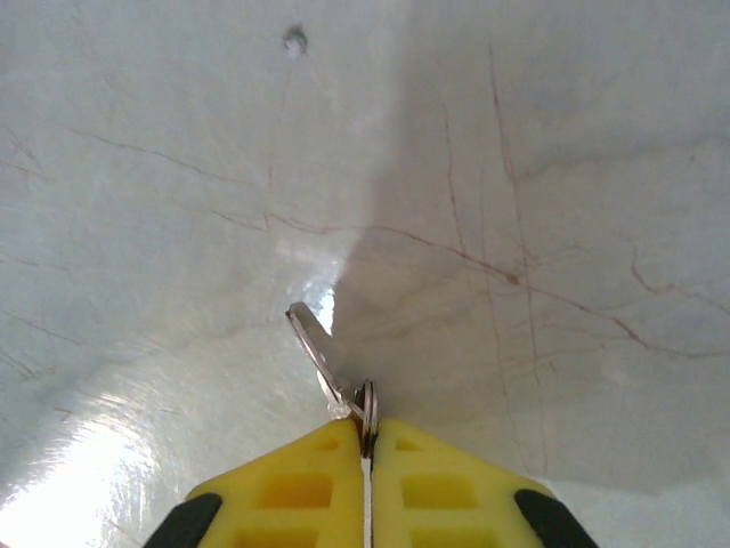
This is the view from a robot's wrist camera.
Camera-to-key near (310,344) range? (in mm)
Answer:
93 mm
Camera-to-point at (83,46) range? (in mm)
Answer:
81 mm
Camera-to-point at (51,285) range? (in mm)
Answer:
104 mm
